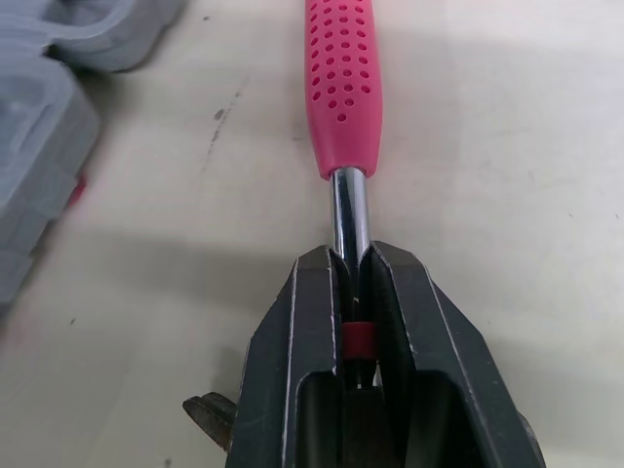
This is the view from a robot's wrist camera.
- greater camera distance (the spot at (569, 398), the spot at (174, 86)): spot at (174, 86)
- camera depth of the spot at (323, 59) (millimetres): 110
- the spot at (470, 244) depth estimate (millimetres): 102
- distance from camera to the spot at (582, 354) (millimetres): 91
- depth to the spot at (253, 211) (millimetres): 108
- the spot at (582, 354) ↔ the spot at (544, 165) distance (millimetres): 52
